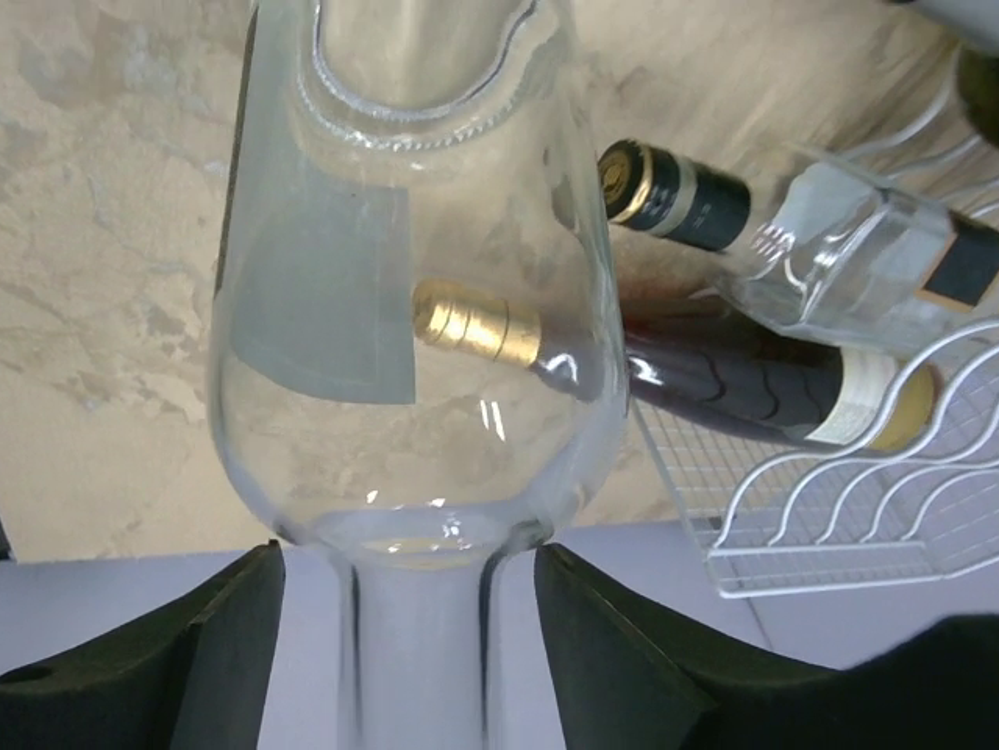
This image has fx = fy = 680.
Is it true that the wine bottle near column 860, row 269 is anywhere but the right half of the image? No
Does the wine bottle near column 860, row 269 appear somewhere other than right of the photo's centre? No
